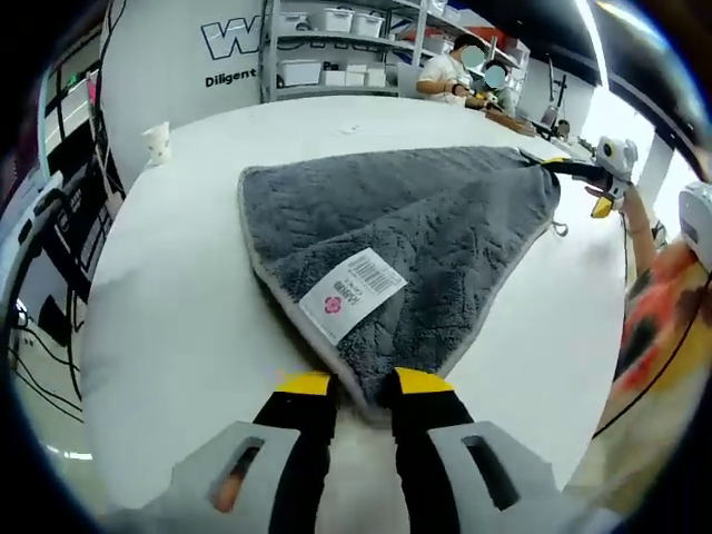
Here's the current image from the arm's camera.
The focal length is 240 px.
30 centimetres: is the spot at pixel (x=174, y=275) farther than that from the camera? nope
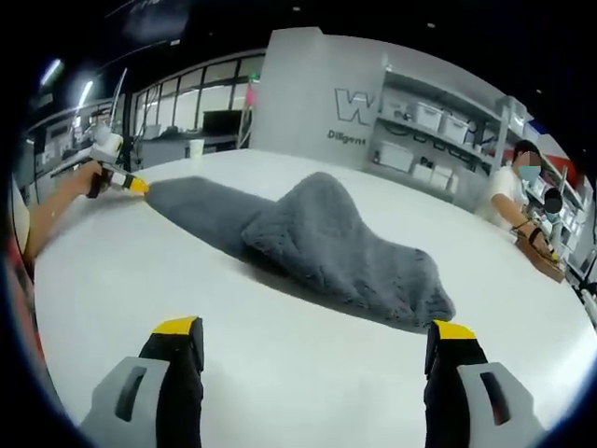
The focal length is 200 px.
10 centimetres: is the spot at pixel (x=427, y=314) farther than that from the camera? yep
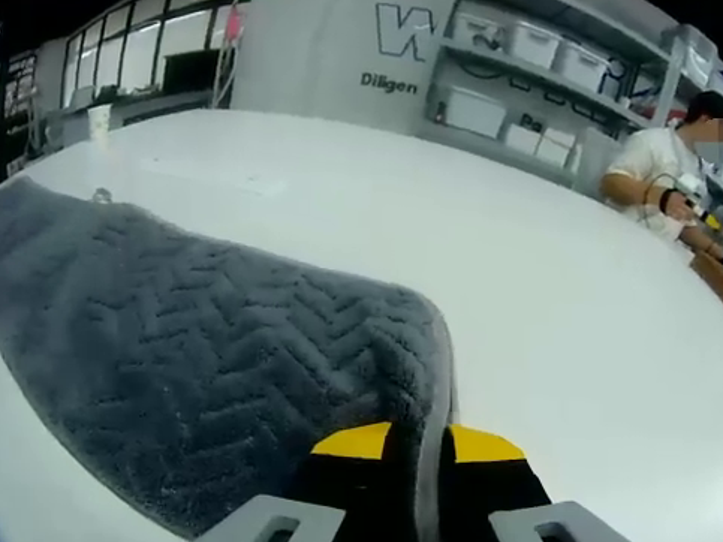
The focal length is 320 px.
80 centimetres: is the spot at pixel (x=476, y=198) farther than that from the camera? nope
